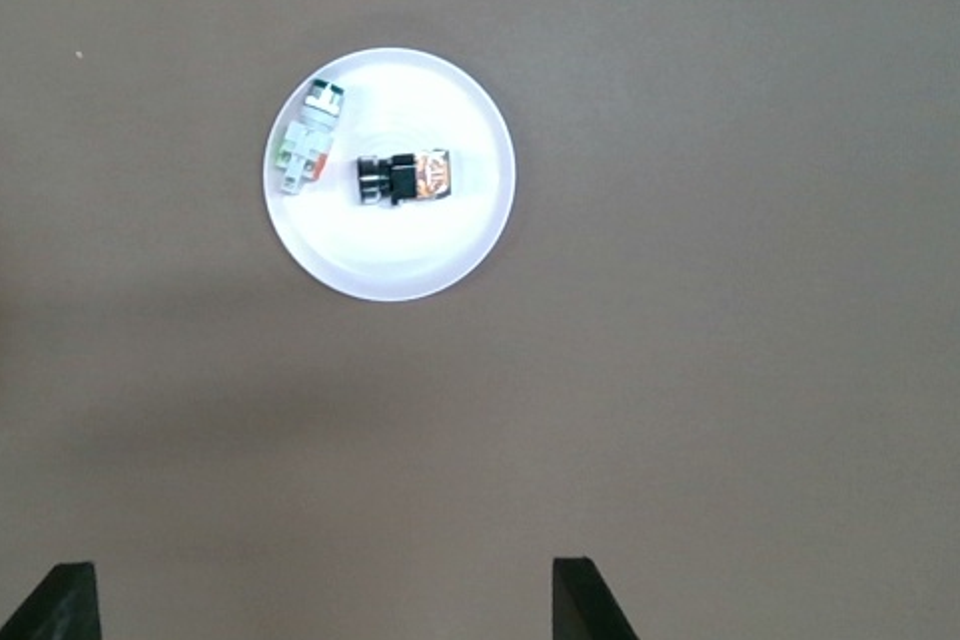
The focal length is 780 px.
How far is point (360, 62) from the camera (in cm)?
56.1
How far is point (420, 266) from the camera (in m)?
0.59
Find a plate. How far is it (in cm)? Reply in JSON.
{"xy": [408, 100], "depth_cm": 57.3}
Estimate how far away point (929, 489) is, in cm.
60.1
